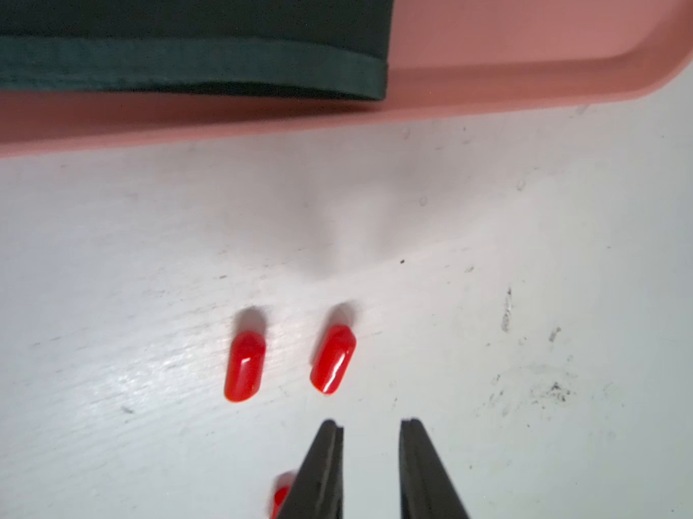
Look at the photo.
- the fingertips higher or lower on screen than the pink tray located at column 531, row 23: lower
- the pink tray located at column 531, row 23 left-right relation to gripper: right
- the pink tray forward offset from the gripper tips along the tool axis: 0.060 m
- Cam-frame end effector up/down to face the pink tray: up
